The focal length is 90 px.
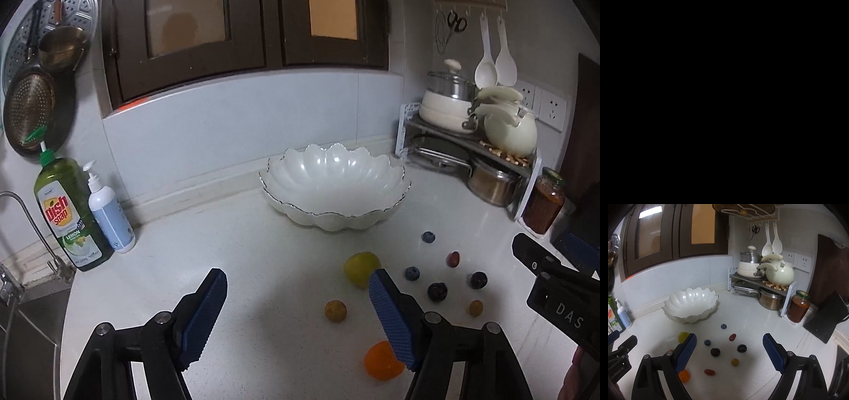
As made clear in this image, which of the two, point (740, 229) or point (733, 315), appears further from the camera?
point (740, 229)

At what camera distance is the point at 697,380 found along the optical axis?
0.183 meters

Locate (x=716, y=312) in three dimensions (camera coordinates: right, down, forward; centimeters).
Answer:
(-6.5, 2.5, 44.8)

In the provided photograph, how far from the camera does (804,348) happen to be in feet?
0.826

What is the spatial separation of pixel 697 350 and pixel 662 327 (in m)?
0.222

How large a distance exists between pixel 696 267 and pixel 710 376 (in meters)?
0.543

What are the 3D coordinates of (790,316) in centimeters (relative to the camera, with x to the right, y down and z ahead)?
(30.1, 4.4, 38.7)

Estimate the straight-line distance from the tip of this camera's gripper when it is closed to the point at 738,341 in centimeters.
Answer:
19.8

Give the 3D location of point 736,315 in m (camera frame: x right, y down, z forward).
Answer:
(0.028, 0.039, 0.428)

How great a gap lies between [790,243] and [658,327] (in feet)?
2.731

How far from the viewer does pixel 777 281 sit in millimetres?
402

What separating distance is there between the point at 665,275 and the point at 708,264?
0.906ft

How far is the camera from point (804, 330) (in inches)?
13.02

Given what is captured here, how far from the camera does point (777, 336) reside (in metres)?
0.322

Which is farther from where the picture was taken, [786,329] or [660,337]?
[786,329]

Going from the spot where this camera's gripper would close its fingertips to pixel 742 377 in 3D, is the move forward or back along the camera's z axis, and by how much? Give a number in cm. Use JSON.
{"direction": "forward", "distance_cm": 6.9}

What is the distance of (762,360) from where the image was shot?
0.790ft

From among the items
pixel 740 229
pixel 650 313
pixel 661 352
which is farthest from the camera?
pixel 740 229

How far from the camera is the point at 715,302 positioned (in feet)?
1.394

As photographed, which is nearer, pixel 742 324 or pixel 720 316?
pixel 742 324

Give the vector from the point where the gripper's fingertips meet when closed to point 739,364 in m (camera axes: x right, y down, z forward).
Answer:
(0.027, 0.130, 0.104)

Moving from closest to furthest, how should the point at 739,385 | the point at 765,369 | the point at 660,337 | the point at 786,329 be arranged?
the point at 739,385
the point at 765,369
the point at 660,337
the point at 786,329

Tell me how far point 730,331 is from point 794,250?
0.556 metres

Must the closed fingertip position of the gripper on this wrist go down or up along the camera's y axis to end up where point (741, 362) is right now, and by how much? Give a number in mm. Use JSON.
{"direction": "down", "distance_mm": 125}

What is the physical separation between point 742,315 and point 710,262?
0.387 m

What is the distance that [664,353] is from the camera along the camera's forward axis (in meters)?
0.236

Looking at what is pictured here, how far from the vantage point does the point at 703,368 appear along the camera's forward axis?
0.718ft
